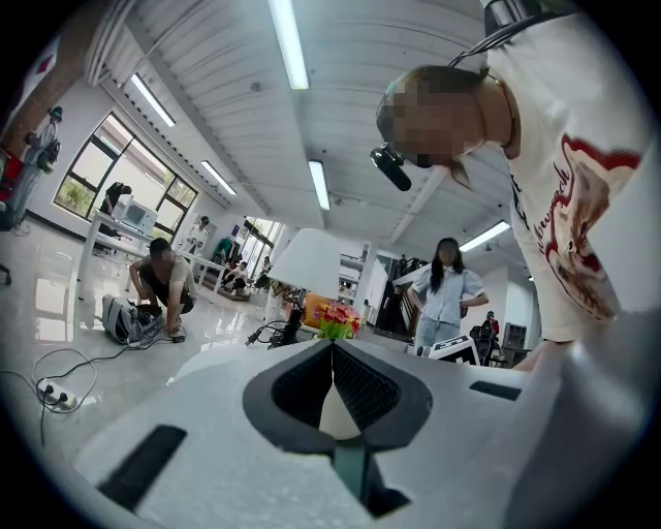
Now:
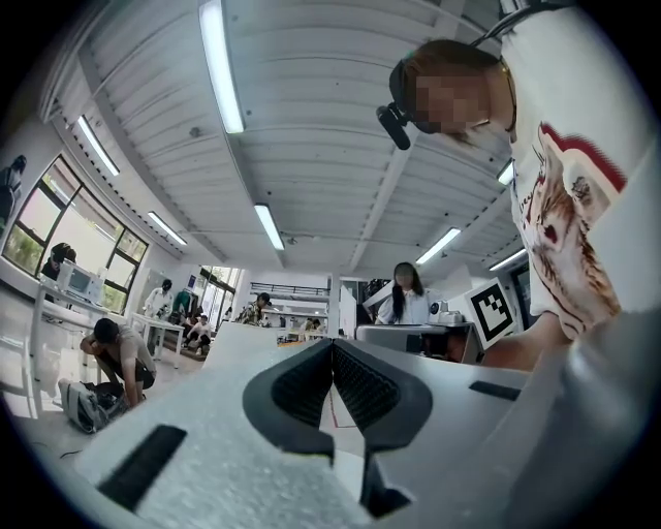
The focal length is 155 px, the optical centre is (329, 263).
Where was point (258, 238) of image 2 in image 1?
[306, 195]
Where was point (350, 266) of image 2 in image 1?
[391, 238]
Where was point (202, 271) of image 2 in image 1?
[246, 222]
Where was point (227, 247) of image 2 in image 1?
[274, 201]
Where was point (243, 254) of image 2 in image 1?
[288, 210]
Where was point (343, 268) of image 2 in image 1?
[383, 239]
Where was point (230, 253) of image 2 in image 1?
[276, 207]
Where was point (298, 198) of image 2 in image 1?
[352, 160]
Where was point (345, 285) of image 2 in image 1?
[379, 260]
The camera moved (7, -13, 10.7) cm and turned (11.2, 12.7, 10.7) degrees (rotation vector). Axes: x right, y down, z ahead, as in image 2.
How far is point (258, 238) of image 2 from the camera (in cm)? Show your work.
Match in image 1: (306, 195)
Lens distortion: small
Corrected for the turn = (306, 195) rotated by (-11.2, -12.7, -10.7) degrees = (262, 234)
Disparity in x = 262 - 258 = 4 px, too small to triangulate
Depth by eye ≈ 325.0 cm
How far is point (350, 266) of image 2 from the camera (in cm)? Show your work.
Match in image 1: (391, 238)
Lens distortion: small
Corrected for the turn = (391, 238) rotated by (-11.2, -12.7, -10.7) degrees = (351, 262)
Disparity in y = 262 - 266 = -4 px, too small to triangulate
Depth by eye ≈ 410.2 cm
